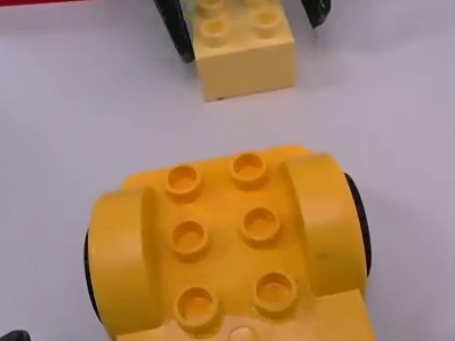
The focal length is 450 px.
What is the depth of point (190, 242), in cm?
10.1
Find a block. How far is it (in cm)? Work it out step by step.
Location: (241, 31)
Endpoints: (195, 48), (290, 32)
Size in pixels = √((290 - 195)² + (48 - 32)²) = 96 px
Real size ≈ 3.1 cm
Depth = focal length · real size / size in pixels = 450 · 3.1 / 96 = 14.5 cm
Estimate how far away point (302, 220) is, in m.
0.091
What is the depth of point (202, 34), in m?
0.141
